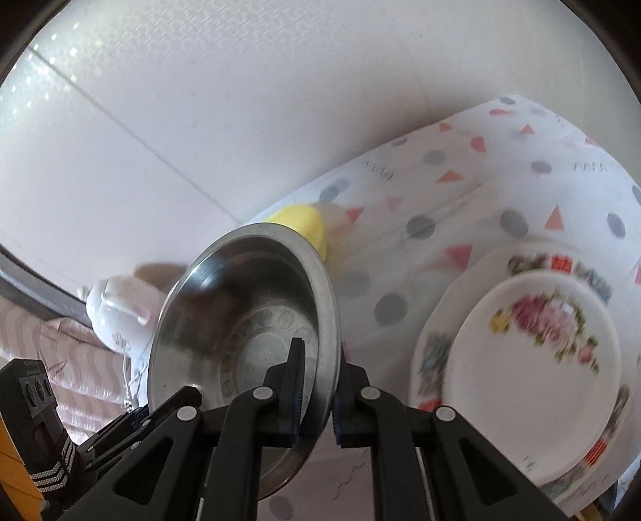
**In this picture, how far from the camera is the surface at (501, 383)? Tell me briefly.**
The surface at (501, 383) sits 0.13 meters from the camera.

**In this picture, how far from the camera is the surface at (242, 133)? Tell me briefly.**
The surface at (242, 133) sits 0.30 meters from the camera.

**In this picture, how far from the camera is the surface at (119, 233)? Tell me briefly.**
The surface at (119, 233) sits 0.36 meters from the camera.

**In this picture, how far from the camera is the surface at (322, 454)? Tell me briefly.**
The surface at (322, 454) sits 0.19 meters from the camera.

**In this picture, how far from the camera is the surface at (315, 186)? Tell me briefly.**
The surface at (315, 186) sits 0.37 meters from the camera.

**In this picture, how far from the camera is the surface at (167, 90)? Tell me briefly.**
The surface at (167, 90) sits 0.22 meters from the camera.

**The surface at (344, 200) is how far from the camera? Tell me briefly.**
The depth of the surface at (344, 200) is 0.32 meters.

